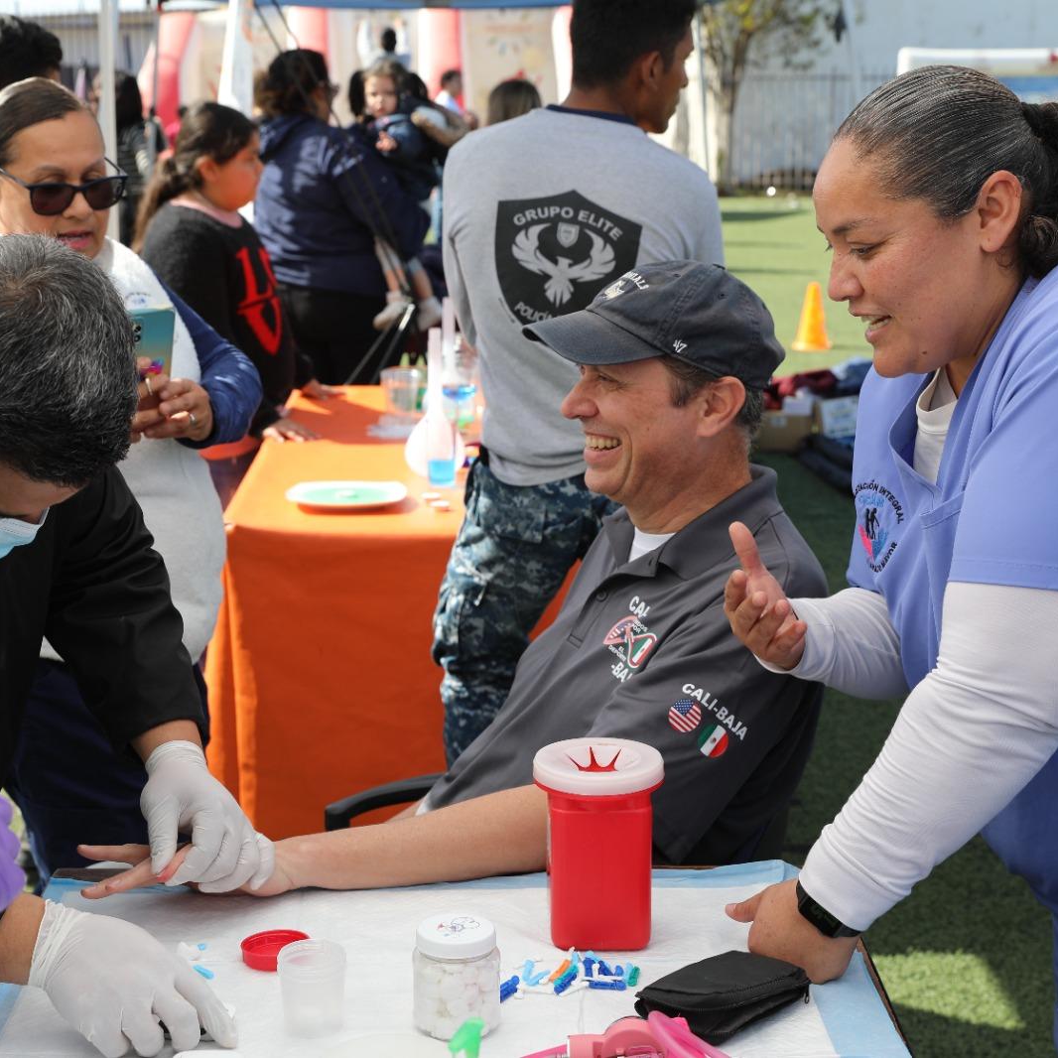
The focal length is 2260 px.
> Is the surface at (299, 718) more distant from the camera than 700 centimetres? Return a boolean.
false
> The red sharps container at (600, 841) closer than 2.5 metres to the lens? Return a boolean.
true
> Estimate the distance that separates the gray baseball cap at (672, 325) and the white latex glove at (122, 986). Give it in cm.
92.0 centimetres
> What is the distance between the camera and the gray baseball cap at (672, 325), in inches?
90.2 inches
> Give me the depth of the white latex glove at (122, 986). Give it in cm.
173.0 centimetres
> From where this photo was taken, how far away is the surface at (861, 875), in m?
1.774 metres
